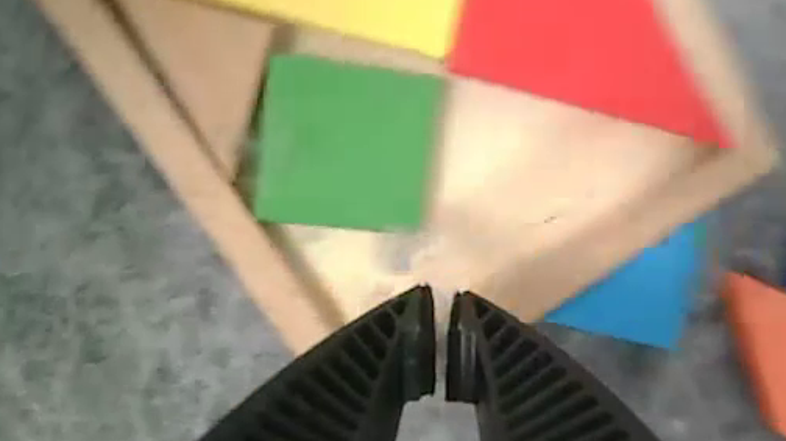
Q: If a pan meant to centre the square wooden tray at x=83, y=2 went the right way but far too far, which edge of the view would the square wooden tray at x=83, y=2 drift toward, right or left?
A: right
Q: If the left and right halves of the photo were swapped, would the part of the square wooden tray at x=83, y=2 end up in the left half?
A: no
